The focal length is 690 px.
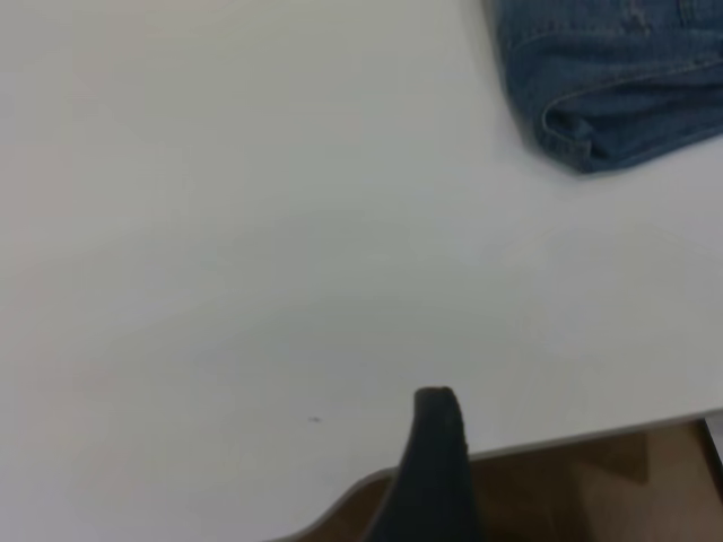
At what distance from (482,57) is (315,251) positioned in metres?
0.220

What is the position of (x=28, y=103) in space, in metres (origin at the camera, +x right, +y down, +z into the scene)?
(-0.248, -0.128, 0.509)

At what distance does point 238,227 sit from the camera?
0.461m

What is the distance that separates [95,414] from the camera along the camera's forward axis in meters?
0.390

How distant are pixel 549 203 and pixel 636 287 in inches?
3.18

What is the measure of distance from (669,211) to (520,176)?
104 millimetres

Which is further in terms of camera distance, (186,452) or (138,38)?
(138,38)

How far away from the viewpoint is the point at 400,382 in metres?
0.408

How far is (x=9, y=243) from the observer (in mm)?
446

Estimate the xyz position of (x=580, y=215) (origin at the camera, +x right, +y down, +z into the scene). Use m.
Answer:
(0.145, -0.044, 0.477)

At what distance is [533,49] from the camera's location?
0.511 metres

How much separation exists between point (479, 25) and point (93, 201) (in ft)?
1.073

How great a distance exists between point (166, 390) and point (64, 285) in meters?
0.099

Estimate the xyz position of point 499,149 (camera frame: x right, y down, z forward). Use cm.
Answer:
(9.5, -9.4, 50.2)

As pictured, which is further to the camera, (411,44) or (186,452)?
(411,44)

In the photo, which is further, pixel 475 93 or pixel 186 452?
pixel 475 93

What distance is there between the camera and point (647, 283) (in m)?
0.451

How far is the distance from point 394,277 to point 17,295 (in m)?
0.232

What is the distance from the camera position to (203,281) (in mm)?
439

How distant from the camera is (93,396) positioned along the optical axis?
1.297 feet

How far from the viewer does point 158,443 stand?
382 mm
